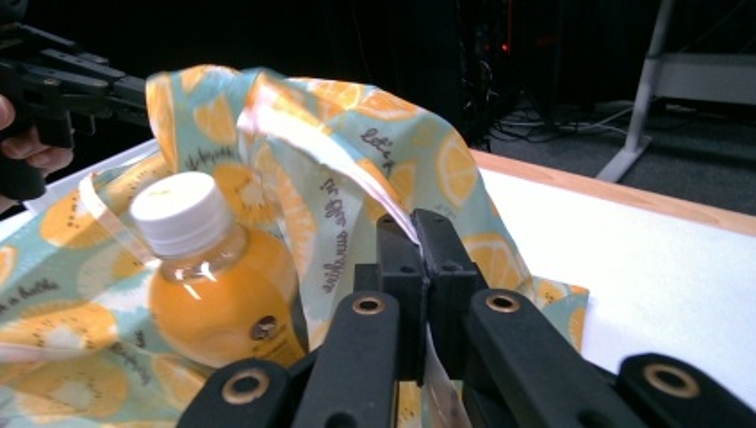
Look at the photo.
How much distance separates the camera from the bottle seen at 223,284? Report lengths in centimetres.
Approximately 14.4 centimetres

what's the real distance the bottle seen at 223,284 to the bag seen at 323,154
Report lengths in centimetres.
Approximately 6.6 centimetres

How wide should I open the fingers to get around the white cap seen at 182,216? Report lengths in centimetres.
Approximately 2.9 centimetres

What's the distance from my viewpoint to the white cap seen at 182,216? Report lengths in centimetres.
Approximately 13.1 centimetres

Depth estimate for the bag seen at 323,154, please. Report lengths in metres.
Approximately 0.116 metres

